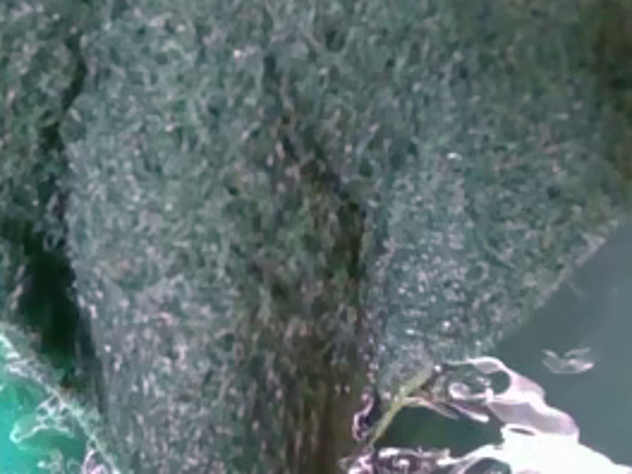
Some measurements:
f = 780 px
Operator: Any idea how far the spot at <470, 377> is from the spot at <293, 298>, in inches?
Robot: about 1.3 inches
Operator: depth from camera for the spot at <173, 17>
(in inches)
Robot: about 2.4 inches
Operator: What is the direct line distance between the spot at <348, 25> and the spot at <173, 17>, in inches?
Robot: about 0.5 inches
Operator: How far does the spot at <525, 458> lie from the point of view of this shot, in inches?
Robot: about 3.8 inches
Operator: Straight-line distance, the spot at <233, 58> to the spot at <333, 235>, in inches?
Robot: about 0.7 inches
